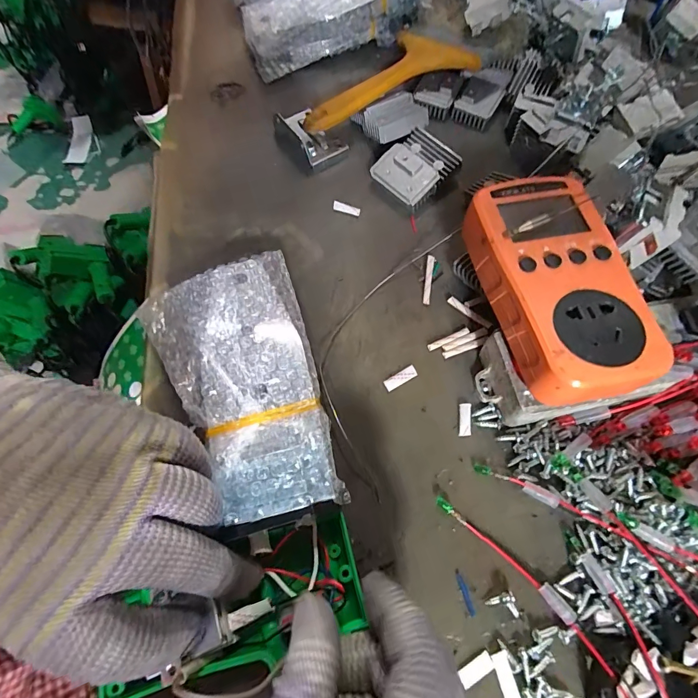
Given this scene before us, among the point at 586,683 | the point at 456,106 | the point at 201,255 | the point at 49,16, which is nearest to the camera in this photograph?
the point at 586,683

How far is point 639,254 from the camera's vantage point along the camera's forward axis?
218 mm

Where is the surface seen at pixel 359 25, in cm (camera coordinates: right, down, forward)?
(0.9, -28.8, 35.0)

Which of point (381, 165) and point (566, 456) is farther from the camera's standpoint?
point (381, 165)

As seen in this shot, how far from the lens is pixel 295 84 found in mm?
364

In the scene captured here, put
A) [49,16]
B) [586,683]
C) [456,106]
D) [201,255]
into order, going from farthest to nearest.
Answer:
[49,16], [456,106], [201,255], [586,683]

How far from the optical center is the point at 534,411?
0.210 meters

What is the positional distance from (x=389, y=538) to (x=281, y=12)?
411mm

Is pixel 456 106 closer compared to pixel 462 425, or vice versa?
pixel 462 425

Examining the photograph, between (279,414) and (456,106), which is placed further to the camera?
(456,106)

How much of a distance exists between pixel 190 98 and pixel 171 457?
33.2 centimetres

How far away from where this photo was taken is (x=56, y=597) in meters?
0.125

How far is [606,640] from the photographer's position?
0.637 feet

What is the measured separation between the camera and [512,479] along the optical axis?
0.734ft

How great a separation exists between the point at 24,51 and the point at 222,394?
71.92 inches

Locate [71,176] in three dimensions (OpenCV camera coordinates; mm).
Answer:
(-870, -541, 1234)

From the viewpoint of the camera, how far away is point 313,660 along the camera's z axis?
5.70 inches

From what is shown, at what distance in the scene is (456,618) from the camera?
0.657 ft

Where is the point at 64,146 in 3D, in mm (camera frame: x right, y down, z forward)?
(-951, -677, 1314)

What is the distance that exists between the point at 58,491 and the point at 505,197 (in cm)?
24.9

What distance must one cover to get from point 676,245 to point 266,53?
34.5 centimetres

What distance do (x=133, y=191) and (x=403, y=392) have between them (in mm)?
1331

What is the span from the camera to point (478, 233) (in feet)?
0.729
